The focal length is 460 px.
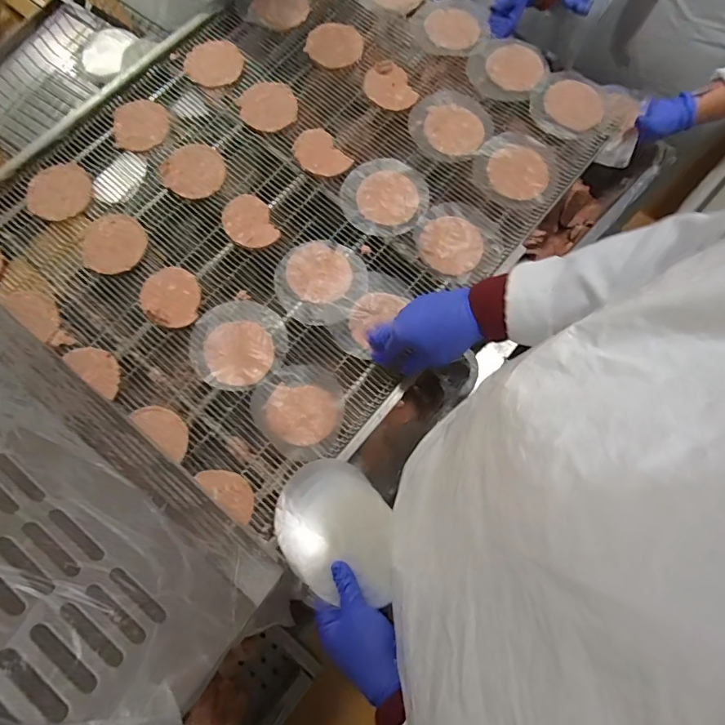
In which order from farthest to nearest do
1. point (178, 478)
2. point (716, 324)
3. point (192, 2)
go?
point (192, 2) → point (178, 478) → point (716, 324)

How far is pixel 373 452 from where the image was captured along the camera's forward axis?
1.014 meters

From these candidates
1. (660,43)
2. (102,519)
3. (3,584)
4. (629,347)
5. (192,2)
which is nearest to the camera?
(629,347)

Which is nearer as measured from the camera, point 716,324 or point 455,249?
point 716,324

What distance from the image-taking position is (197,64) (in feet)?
2.327

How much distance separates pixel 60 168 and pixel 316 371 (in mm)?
473

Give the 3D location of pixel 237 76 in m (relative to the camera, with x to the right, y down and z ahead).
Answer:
(-0.189, -0.434, 0.698)

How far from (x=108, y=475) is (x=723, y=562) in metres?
0.392

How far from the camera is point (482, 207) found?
649mm

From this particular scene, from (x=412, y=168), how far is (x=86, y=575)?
609mm

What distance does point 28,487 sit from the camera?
32.2 cm

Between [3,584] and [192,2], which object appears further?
[192,2]

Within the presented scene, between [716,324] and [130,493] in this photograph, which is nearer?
[716,324]

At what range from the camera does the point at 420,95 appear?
27.32 inches

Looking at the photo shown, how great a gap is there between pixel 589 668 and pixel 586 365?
0.368ft

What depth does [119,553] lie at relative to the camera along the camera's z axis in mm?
323

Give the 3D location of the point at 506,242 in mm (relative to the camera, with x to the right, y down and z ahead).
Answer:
(199, -165, 637)

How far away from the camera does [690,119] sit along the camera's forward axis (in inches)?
30.29

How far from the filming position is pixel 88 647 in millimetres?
268

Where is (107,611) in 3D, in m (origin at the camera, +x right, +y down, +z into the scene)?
(-0.160, 0.156, 0.289)

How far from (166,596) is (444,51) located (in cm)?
81.8

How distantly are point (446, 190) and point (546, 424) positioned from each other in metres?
0.555

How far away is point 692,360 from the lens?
0.158 m
